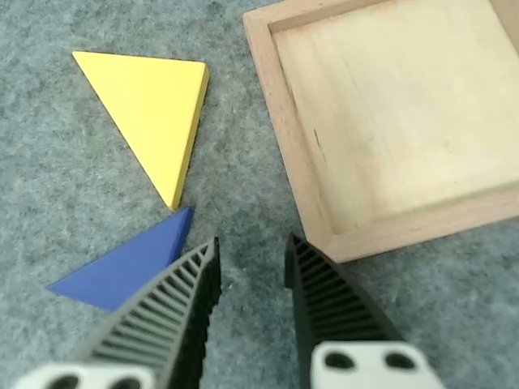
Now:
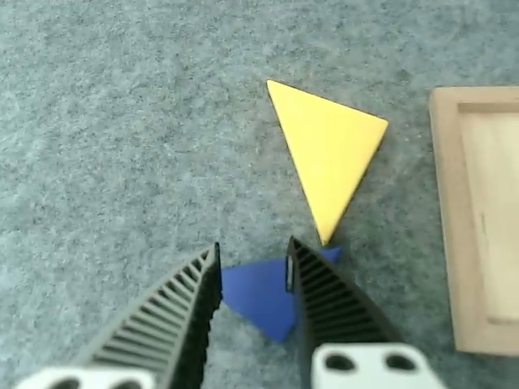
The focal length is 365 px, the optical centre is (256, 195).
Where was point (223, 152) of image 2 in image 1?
[50, 145]
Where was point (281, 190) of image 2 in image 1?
[121, 166]
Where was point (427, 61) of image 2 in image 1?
out of view
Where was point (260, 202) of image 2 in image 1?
[103, 186]
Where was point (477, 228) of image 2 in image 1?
[314, 146]
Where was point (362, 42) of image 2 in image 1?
out of view
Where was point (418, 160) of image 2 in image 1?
[246, 94]
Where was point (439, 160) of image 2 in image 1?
[264, 88]
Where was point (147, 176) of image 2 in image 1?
out of view
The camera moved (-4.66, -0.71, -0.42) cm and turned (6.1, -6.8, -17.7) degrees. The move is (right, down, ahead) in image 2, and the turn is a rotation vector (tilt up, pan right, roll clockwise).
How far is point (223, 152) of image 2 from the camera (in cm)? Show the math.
Match in image 1: (50, 145)
Lens distortion: small
Corrected for the turn = (50, 145) rotated by (-6.1, 6.8, 17.7) degrees = (123, 136)
Disparity in x = 123 − 223 = -100 px
Pixels from centre = 123 − 256 = -133 px
Depth = (focal length × move right − pixels from centre × move ahead) / disparity = (365 × (-4.66) − (-133) × (-0.42)) / (-100) = (-1700.9 − 55.86) / (-100) = -1756.76 / (-100) = 17.6 cm
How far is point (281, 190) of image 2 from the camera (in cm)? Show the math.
Match in image 1: (121, 166)
Lens distortion: small
Corrected for the turn = (121, 166) rotated by (-6.1, 6.8, 17.7) degrees = (177, 173)
Disparity in x = 177 − 281 = -104 px
Pixels from centre = 177 − 256 = -79 px
Depth = (focal length × move right − pixels from centre × move ahead) / disparity = (365 × (-4.66) − (-79) × (-0.42)) / (-104) = (-1700.9 − 33.18) / (-104) = -1734.08 / (-104) = 16.7 cm
